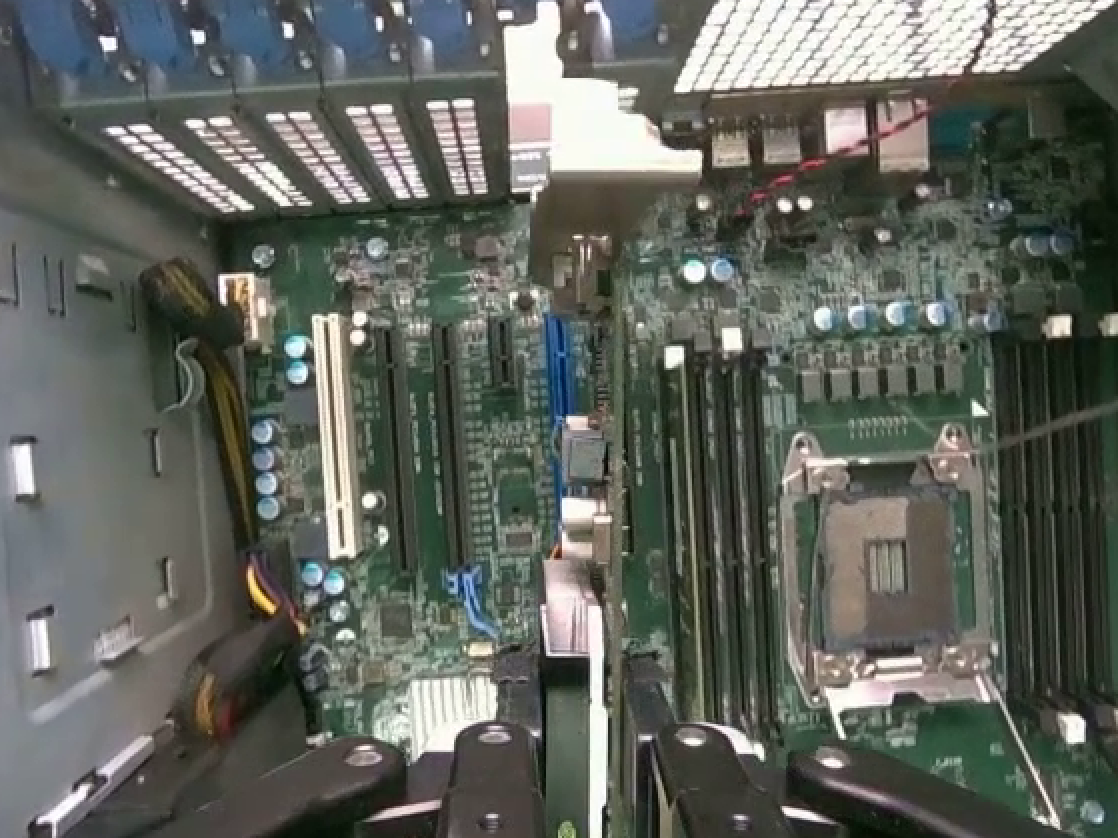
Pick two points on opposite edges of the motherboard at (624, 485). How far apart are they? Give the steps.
Physical size ≈ 31.5 cm
Endpoints: (256, 488), (1116, 481)
Apparent size = √((1116 − 256)² + (488 − 481)²) = 860 px
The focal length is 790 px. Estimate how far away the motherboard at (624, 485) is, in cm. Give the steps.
Depth = focal length × physical size / apparent size = 790 × 31.5 / 860 = 28.9 cm
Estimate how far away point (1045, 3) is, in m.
0.202
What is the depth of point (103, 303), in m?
0.209
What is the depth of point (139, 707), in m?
0.212
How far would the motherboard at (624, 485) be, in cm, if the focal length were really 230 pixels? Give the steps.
Depth = focal length × physical size / apparent size = 230 × 31.5 / 860 = 8.4 cm
